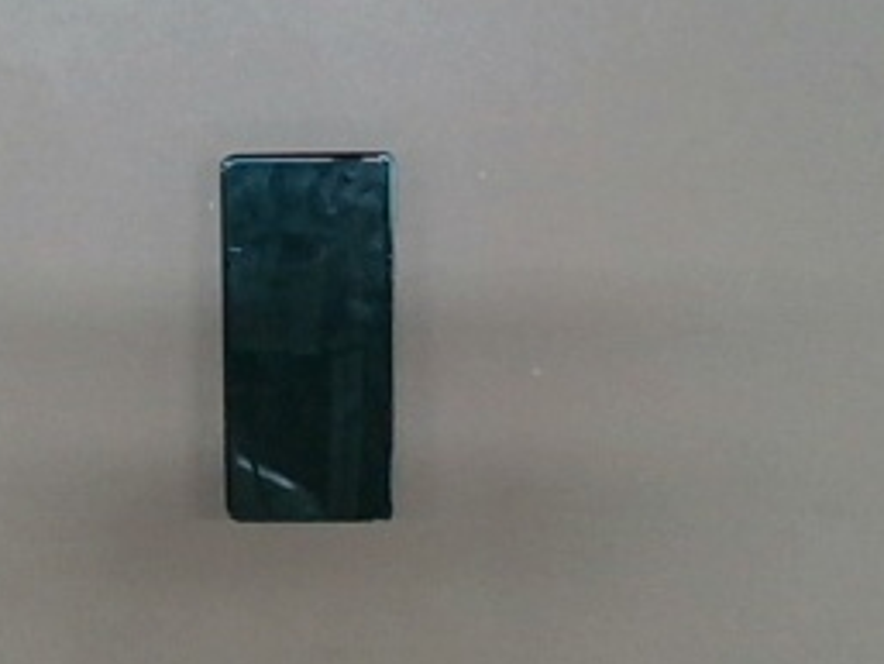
What's the phone at column 307, row 332's width, in cm? Round it. -> 7 cm
how long the phone at column 307, row 332 in real life
I need it in cm. Round it. -> 16 cm
Depth to the phone at column 307, row 332, please. I need it in cm. Round it. -> 56 cm
